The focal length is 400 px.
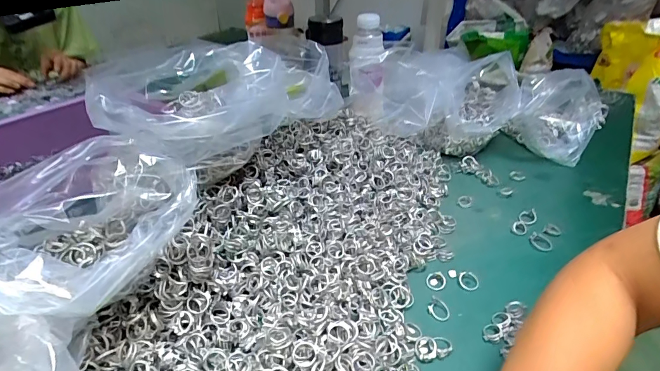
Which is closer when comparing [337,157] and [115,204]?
[115,204]

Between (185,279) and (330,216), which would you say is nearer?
(185,279)

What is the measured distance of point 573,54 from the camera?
163.0cm

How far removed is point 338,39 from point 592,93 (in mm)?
462

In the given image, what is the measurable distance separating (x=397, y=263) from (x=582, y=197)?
0.32 meters

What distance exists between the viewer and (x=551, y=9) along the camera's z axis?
1698 mm

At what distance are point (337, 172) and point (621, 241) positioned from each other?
0.36 m

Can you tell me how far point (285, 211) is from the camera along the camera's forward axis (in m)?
0.51

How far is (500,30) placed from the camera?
5.743 ft

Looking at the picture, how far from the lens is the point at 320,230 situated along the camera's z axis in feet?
1.61

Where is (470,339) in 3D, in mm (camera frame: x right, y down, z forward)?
(136, 148, 387)

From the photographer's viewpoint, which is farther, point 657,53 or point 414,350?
point 657,53

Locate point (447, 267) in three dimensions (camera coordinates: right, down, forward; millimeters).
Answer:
(136, 95, 468)

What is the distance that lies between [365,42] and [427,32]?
1.143ft

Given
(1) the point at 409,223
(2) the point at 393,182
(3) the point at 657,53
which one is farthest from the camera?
(3) the point at 657,53

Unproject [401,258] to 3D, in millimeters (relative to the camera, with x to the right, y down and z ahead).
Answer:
(83, 85, 464)

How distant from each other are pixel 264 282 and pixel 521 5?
6.033 feet

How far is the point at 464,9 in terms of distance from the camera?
177.7 centimetres

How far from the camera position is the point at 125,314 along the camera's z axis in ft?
1.20

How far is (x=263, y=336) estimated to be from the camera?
0.38 m

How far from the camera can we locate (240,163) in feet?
1.49

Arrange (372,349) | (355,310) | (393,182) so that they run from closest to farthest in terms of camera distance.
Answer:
(372,349) → (355,310) → (393,182)

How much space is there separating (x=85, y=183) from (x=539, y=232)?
538mm
